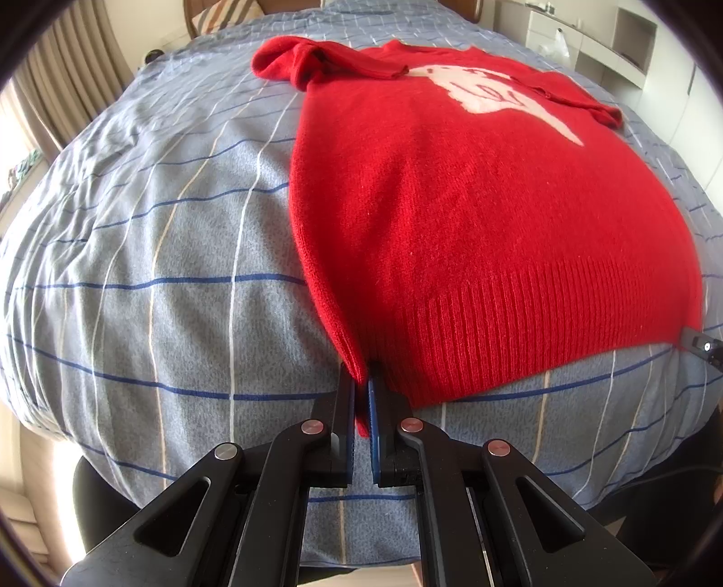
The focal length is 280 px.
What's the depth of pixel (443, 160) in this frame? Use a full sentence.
In this image, the depth of pixel (443, 160) is roughly 119 mm.

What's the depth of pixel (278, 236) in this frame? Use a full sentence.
In this image, the depth of pixel (278, 236) is roughly 114 mm.

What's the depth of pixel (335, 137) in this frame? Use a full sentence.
In this image, the depth of pixel (335, 137) is roughly 135 mm.

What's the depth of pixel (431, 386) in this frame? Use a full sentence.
In this image, the depth of pixel (431, 386) is roughly 97 mm.

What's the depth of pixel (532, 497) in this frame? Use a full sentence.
In this image, the depth of pixel (532, 497) is roughly 45 mm.

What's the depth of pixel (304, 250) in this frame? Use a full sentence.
In this image, the depth of pixel (304, 250) is roughly 102 mm.

